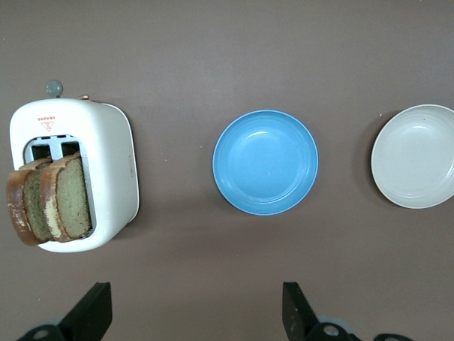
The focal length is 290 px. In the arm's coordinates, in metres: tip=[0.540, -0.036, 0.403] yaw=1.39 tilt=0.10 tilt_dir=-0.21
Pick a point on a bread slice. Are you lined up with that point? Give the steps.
Bread slice: at (28, 218)
Going straight down, the gripper lands at: (211, 170)
Error right in the picture ≈ -0.220 m
Error up in the picture ≈ -0.017 m
Picture right, in the arm's axes = (cos(yaw), sin(yaw)) = (cos(1.39), sin(1.39)) = (0.180, 0.984)
Picture up, in the arm's axes = (-sin(yaw), cos(yaw)) = (-0.984, 0.180)
Move = error right × picture right + error up × picture up = -0.220 × (0.180, 0.984) + (-0.017) × (-0.984, 0.180) = (-0.023, -0.220) m
Goal = tip + move = (0.540, -0.036) + (-0.023, -0.220) = (0.517, -0.256) m
Distance to move = √((-0.023)² + (-0.220)²) = 0.221 m
Lined up (within 0.02 m)? 0.221 ≥ 0.02, so no
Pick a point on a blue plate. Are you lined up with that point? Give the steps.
Blue plate: at (266, 160)
Going straight down, the gripper lands at: (211, 170)
Error right in the picture ≈ 0.107 m
Error up in the picture ≈ 0.020 m
Picture right, in the arm's axes = (cos(yaw), sin(yaw)) = (cos(1.39), sin(1.39)) = (0.180, 0.984)
Picture up, in the arm's axes = (-sin(yaw), cos(yaw)) = (-0.984, 0.180)
Move = error right × picture right + error up × picture up = 0.107 × (0.180, 0.984) + 0.020 × (-0.984, 0.180) = (0.000, 0.109) m
Goal = tip + move = (0.540, -0.036) + (0.000, 0.109) = (0.540, 0.073) m
Distance to move = √(0.000² + 0.109²) = 0.109 m
Lined up (within 0.02 m)? 0.109 ≥ 0.02, so no
